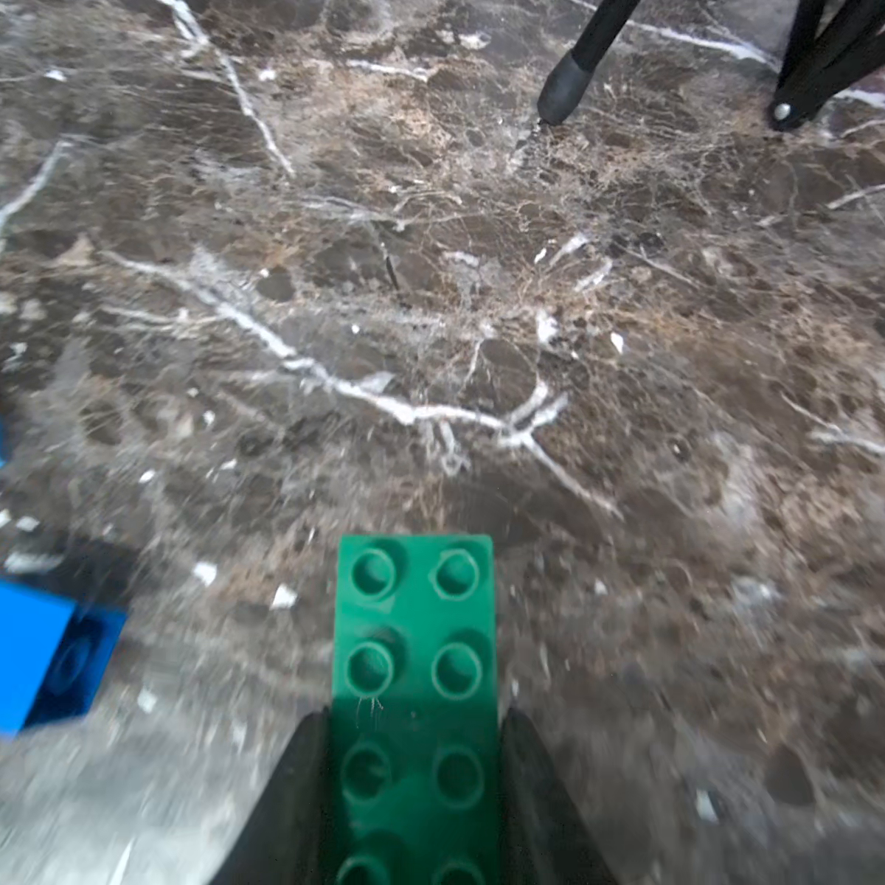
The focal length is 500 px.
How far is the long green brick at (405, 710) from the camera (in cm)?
9.1
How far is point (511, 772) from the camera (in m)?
0.078
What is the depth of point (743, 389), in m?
0.207
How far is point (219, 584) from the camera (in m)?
0.171
